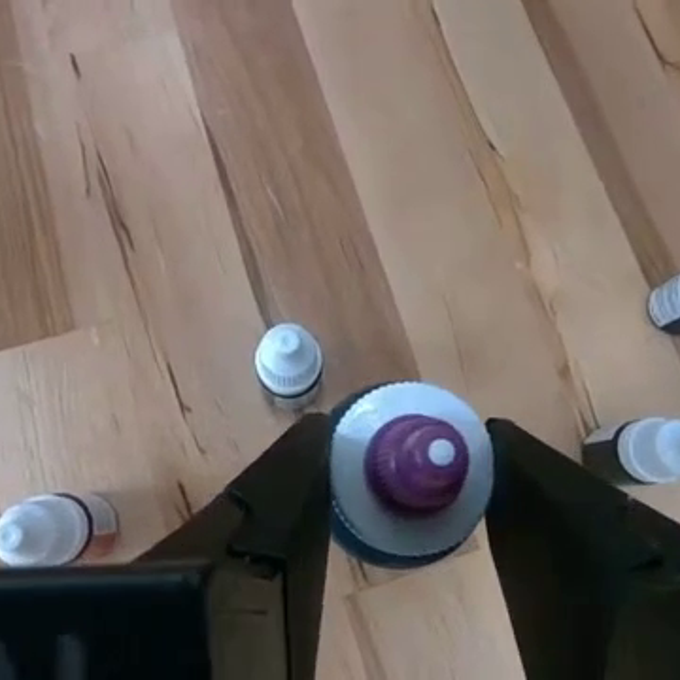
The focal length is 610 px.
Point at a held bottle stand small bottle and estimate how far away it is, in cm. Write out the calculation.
Position in the image: (291, 359)
Opposite edges: (255, 366), (322, 366)
Size in pixels = 322 - 255 = 67 px
Real size ~ 1.8 cm
Distance from the camera = focal length * real size / size in pixels = 610 * 1.8 / 67 = 16.4 cm
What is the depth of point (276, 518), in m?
0.069
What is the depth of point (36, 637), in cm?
3.6
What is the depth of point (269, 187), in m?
0.210
